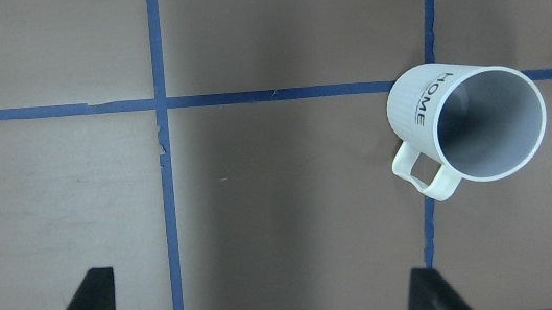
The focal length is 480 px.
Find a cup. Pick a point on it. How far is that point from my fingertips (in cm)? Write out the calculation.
Where the fingertips would meet: at (258, 279), depth ≈ 16.0 cm
Cup: at (476, 119), depth ≈ 41.1 cm
Forward = object depth - fingertip depth = 41.1 - 16.0 = 25.1 cm
Right of the fingertips ≈ 20.4 cm
Down from the fingertips ≈ -4.5 cm
Distance = √(forward² + right² + down²) = √(25.1² + 20.4² + (-4.5)²) = 32.7 cm
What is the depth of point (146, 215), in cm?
43.7
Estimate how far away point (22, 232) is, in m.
0.435
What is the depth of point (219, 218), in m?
0.441
